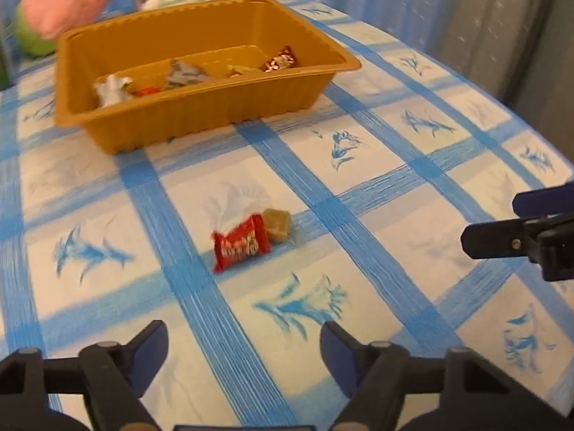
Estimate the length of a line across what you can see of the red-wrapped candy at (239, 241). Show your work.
Real size ≈ 3.5 cm
Edges: (214, 252), (266, 231)
Size in the image = √((266 - 214)² + (252 - 231)²) = 56 px
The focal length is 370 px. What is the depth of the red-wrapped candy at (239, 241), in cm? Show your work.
Depth = focal length × real size / size in the image = 370 × 3.5 / 56 = 23.1 cm
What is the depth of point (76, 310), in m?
0.22
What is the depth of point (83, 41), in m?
0.36
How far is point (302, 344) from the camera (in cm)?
21.0
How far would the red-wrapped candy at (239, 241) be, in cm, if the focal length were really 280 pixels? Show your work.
Depth = focal length × real size / size in the image = 280 × 3.5 / 56 = 17.5 cm
